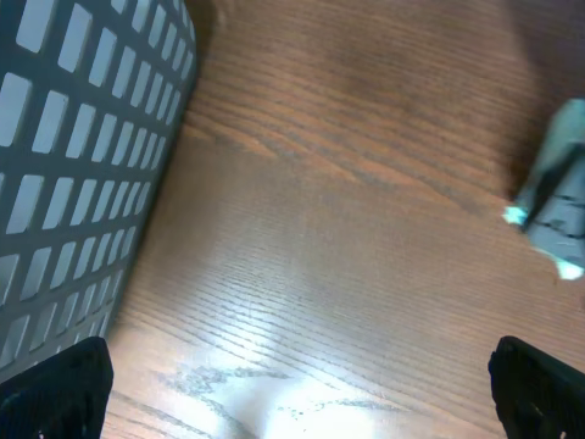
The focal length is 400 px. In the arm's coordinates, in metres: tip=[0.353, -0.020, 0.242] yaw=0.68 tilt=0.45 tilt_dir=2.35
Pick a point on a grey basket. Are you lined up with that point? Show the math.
Grey basket: at (48, 81)
Spot straight below the gripper: (310, 257)
Error right in the image ≈ -0.103 m
Error up in the image ≈ 0.089 m
Image right, in the arm's axes = (cos(yaw), sin(yaw)) = (cos(0.68), sin(0.68)) = (0.778, 0.629)
Image up, in the arm's axes = (-sin(yaw), cos(yaw)) = (-0.629, 0.778)
Move = error right * image right + error up * image up = -0.103 * (0.778, 0.629) + 0.089 * (-0.629, 0.778) = (-0.136, 0.004) m
Goal = tip + move = (0.353, -0.020) + (-0.136, 0.004) = (0.217, -0.016) m
Length of the move = sqrt((-0.136)^2 + 0.004^2) = 0.136 m
Lined up (within 0.02 m)? 0.136 >= 0.02, so no
